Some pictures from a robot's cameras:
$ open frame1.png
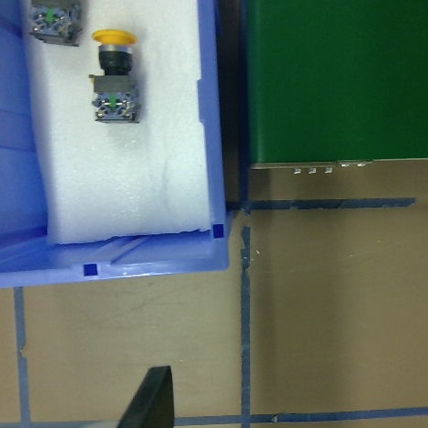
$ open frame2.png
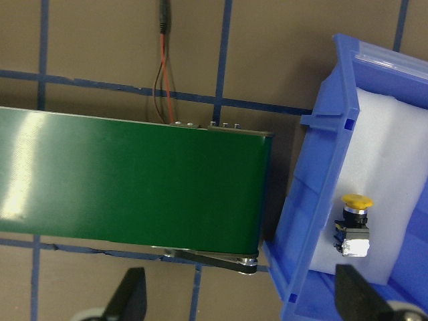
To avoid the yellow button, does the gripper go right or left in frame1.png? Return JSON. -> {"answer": "right"}
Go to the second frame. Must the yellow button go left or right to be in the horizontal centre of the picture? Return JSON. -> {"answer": "left"}
